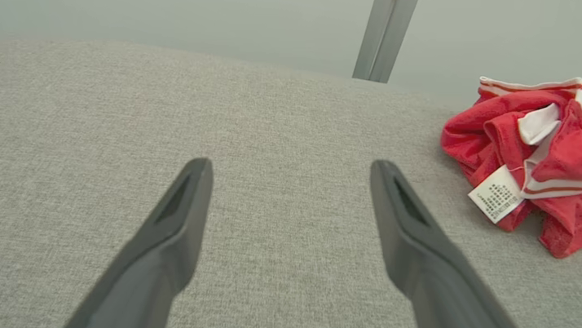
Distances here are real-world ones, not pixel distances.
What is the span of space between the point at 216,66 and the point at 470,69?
568mm

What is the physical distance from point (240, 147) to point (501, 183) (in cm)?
18.3

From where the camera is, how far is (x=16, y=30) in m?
0.716

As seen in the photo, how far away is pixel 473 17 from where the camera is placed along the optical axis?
72.7 centimetres

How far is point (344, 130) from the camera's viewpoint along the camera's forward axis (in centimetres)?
35.1

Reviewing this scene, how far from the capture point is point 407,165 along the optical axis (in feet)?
1.068

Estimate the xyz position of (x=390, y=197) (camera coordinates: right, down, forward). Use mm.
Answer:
(22, 7, 90)

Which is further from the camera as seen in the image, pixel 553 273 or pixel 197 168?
pixel 553 273

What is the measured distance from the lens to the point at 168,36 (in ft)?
2.408

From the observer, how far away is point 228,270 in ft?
0.719

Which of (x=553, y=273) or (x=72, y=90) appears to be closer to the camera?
(x=553, y=273)

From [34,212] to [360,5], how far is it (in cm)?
63.9

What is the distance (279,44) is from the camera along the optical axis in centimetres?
74.9

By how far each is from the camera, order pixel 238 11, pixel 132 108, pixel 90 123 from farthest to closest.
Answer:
1. pixel 238 11
2. pixel 132 108
3. pixel 90 123

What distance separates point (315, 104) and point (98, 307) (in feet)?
1.088

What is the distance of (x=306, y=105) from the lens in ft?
1.241

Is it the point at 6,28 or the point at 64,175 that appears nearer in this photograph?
the point at 64,175

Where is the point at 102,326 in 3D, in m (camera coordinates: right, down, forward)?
(-0.030, 0.026, 0.063)

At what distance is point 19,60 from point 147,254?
0.390m

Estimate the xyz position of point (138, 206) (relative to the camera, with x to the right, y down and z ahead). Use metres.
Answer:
(-0.093, 0.026, 0.240)

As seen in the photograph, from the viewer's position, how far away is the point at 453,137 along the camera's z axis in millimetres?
320

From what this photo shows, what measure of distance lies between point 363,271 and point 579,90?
178mm

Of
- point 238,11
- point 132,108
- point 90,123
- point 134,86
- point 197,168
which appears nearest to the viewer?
point 197,168
